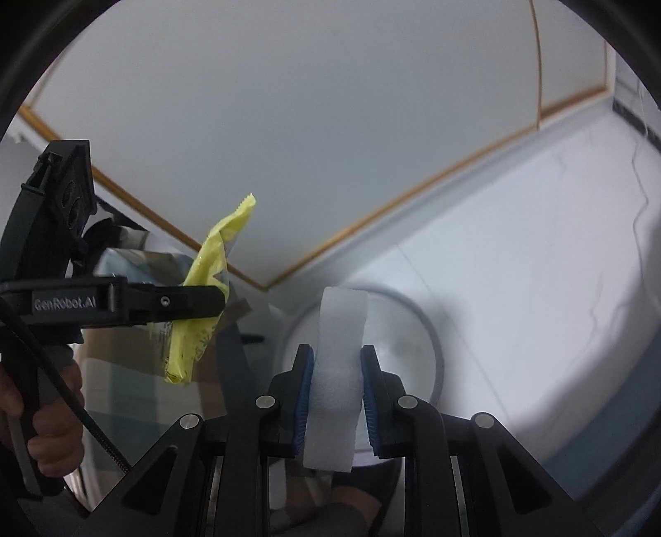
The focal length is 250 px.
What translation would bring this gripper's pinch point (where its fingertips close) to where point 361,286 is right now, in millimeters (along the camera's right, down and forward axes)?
(50, -34, 435)

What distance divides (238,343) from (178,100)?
1.306ft

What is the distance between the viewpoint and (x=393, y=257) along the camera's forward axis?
55.8cm

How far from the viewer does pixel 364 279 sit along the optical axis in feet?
1.866

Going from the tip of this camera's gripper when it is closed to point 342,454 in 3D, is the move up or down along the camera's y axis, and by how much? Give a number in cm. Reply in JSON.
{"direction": "down", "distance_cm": 4.0}

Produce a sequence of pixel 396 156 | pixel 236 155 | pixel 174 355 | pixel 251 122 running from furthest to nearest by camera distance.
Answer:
pixel 396 156
pixel 236 155
pixel 251 122
pixel 174 355

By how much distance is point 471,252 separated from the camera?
1.581ft

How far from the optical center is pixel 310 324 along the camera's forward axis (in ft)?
0.966

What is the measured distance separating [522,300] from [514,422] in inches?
9.14

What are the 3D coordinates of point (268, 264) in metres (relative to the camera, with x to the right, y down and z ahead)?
(-0.129, -0.038, 0.456)

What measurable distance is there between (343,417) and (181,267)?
1.317 feet

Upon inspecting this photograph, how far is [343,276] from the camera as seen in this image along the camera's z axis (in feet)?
1.872

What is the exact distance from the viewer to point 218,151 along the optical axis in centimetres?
25.8

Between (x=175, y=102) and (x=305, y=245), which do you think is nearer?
(x=175, y=102)

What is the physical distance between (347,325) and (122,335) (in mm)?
275

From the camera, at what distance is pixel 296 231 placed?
42.2cm

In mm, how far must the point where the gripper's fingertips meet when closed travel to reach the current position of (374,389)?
47

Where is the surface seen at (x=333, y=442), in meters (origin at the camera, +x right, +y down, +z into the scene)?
(-0.002, 0.070, 0.098)

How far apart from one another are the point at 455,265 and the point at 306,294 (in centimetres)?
33.0

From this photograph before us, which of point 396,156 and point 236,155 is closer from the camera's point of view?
point 236,155

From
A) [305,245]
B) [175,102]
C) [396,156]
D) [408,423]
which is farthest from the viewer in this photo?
[305,245]

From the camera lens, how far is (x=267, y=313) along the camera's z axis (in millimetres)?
626

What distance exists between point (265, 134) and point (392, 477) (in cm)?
54.6

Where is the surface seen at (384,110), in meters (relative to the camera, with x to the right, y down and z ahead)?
(0.065, -0.249, 0.294)

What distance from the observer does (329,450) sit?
0.097 metres

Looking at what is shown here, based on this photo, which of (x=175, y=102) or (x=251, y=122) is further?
(x=251, y=122)

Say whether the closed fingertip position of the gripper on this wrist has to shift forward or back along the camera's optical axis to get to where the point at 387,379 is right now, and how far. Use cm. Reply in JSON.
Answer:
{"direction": "back", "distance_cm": 4.0}
